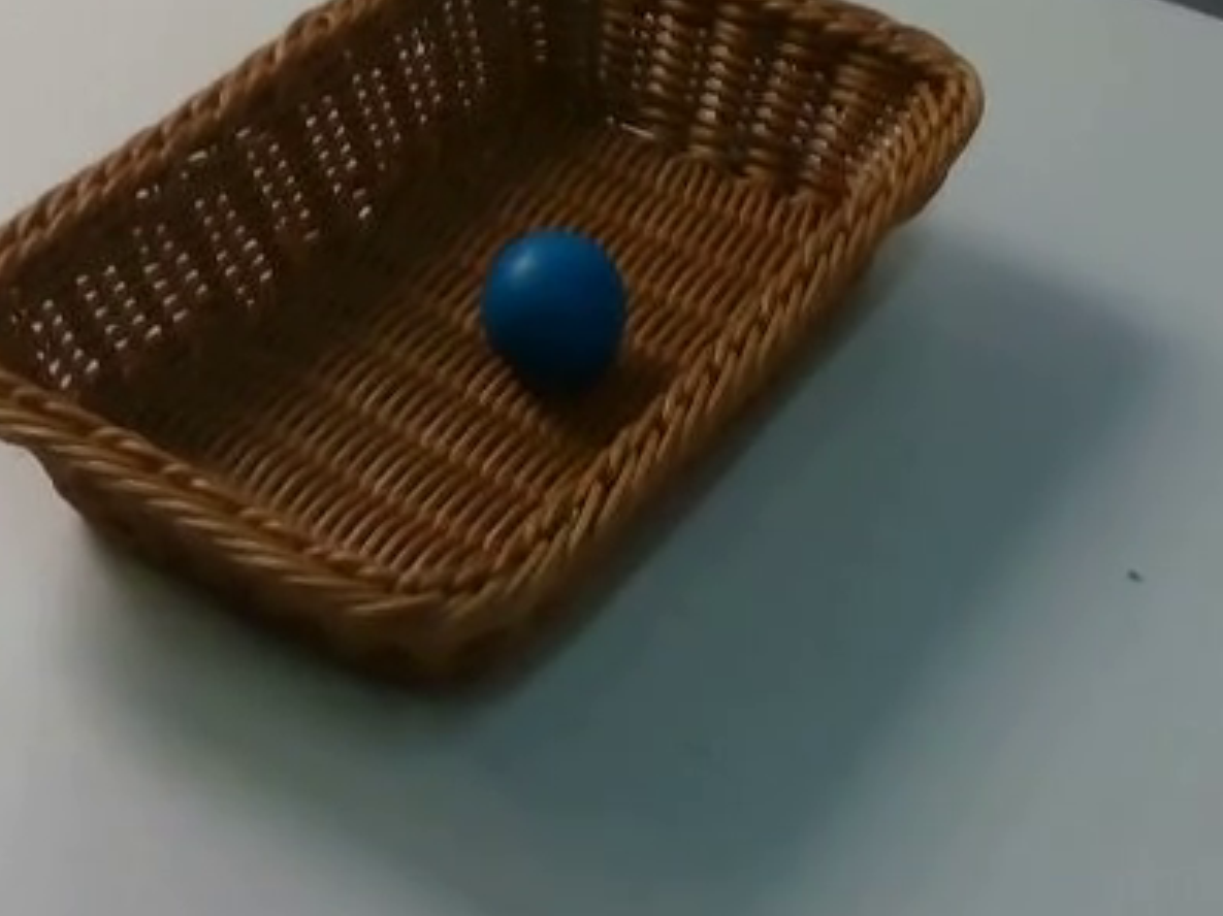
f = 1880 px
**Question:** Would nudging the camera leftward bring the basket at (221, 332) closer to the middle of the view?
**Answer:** yes

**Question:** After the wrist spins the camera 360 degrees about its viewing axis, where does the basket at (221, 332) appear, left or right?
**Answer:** left

